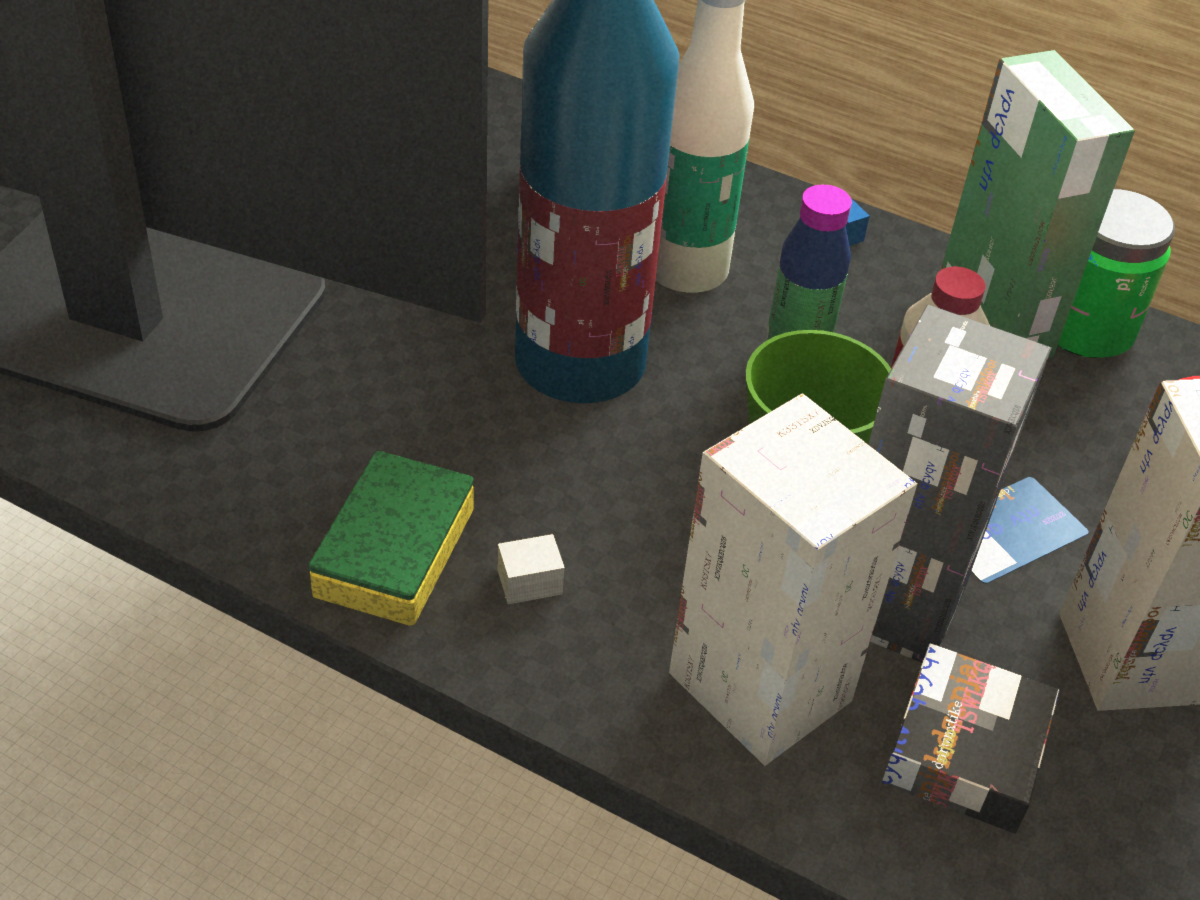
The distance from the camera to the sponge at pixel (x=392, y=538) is 885 millimeters.
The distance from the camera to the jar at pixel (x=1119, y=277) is 1016 millimeters.
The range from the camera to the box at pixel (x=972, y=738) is 814 millimeters.
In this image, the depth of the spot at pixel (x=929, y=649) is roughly 853 millimeters.
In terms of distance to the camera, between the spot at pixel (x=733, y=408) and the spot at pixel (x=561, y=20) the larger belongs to the spot at pixel (x=733, y=408).
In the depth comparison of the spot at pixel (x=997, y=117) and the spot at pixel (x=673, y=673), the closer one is the spot at pixel (x=673, y=673).
